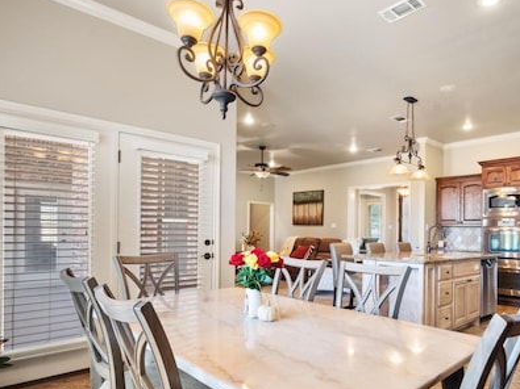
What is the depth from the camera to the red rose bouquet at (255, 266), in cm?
168.0
